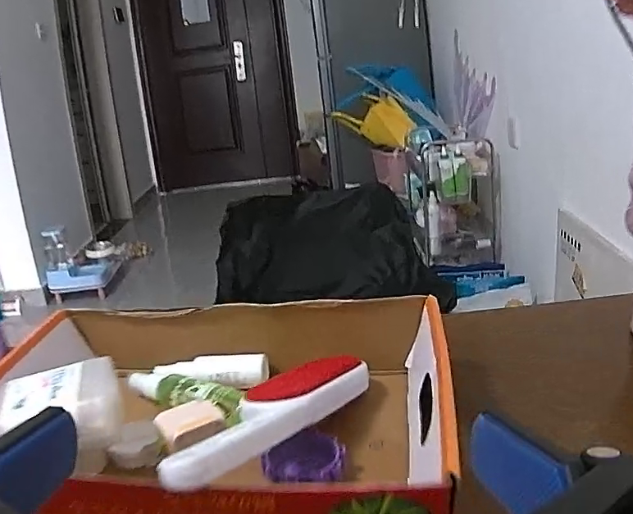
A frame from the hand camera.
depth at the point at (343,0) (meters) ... 2.79
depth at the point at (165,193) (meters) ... 4.75
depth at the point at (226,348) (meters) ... 0.51
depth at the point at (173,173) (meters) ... 4.79
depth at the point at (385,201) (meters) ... 1.58
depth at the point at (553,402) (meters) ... 0.44
